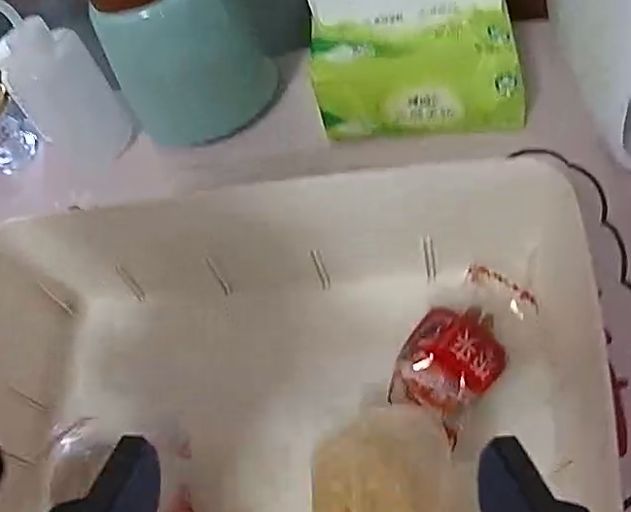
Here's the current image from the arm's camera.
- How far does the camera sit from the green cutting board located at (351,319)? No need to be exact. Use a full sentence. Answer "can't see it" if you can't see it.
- can't see it
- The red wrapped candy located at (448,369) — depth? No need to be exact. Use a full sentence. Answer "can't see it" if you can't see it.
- The estimated depth of the red wrapped candy located at (448,369) from the camera is 265 mm.
